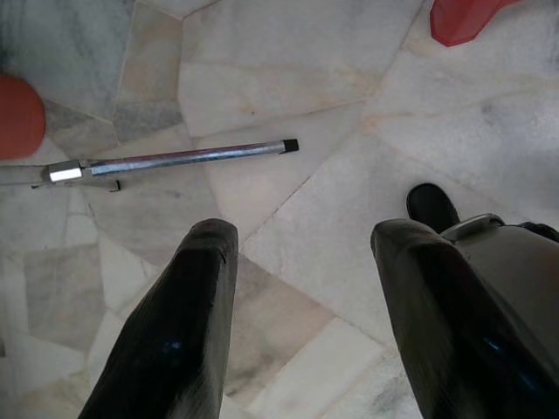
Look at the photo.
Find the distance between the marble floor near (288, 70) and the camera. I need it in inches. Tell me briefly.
Roughly 25.1 in from the viewpoint.

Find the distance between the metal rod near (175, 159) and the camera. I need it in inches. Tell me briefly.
Roughly 19.9 in from the viewpoint.

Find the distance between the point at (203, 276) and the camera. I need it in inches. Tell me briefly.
Roughly 2.6 in from the viewpoint.

